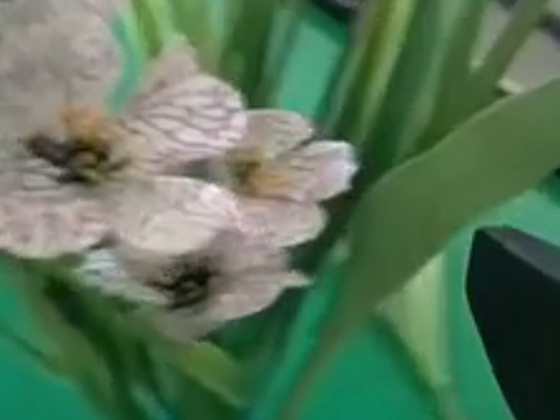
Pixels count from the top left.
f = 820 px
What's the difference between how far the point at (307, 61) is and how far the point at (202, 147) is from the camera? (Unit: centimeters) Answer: 38.3
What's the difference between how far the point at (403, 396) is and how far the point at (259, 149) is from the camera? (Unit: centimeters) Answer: 22.9
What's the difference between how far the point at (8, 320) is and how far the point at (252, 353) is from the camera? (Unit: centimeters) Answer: 20.2
